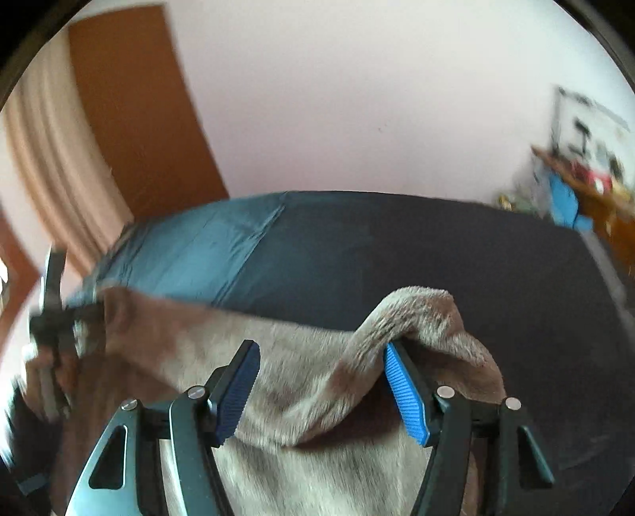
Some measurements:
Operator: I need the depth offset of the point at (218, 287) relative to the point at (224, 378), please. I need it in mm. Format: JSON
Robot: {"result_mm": 164}
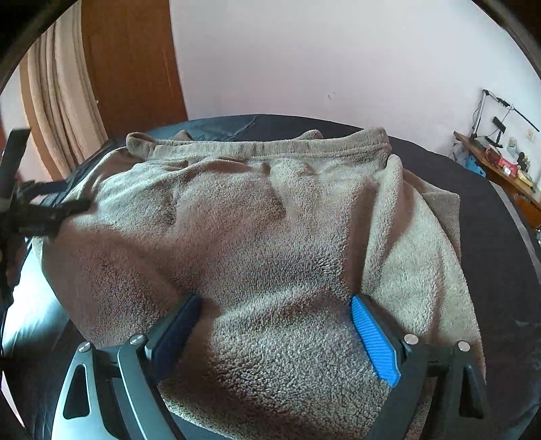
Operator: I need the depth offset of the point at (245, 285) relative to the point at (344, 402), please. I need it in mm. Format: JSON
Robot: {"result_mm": 46}
